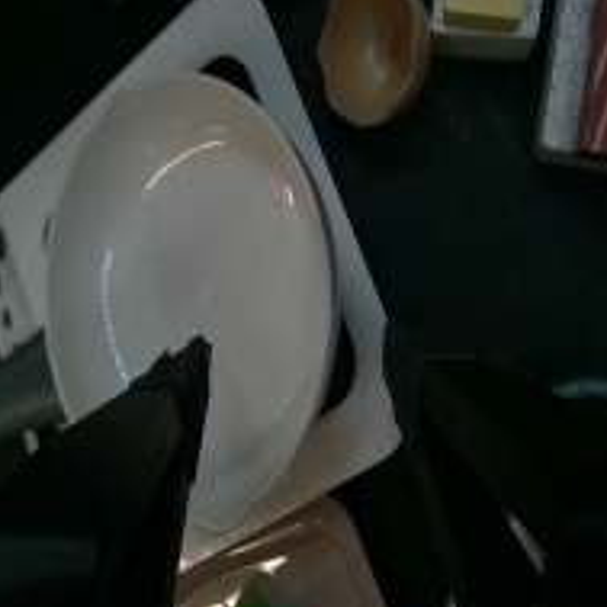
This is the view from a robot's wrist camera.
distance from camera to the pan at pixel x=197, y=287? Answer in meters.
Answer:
I'd say 0.198 m.
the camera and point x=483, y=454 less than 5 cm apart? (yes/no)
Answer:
No
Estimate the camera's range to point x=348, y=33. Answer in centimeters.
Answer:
20.0 cm from the camera.
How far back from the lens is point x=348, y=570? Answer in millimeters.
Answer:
219 mm or so.
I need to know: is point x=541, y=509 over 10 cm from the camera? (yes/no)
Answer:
No
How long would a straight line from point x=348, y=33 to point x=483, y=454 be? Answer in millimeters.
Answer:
Best guess: 147 mm.
